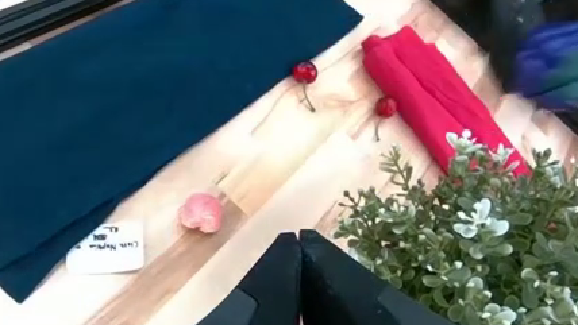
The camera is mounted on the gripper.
Query: depth of the spot at (133, 204)
Result: 309 mm.
Query: Is it the spot at (351, 62) or the spot at (168, 162) that's farther from the camera?
Result: The spot at (351, 62).
Query: I need to know if the spot at (89, 162) is closer than 200 mm to the camera.
Result: No.
Query: Find the distance between the spot at (274, 117) and the camera.
Result: 411 mm.
